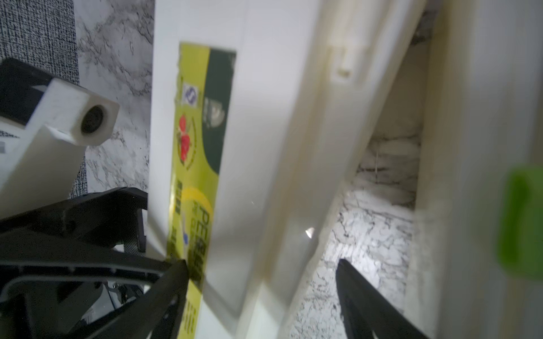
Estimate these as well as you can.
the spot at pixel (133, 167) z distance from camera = 0.296 m
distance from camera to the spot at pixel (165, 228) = 0.102 m
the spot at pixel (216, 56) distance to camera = 0.064 m
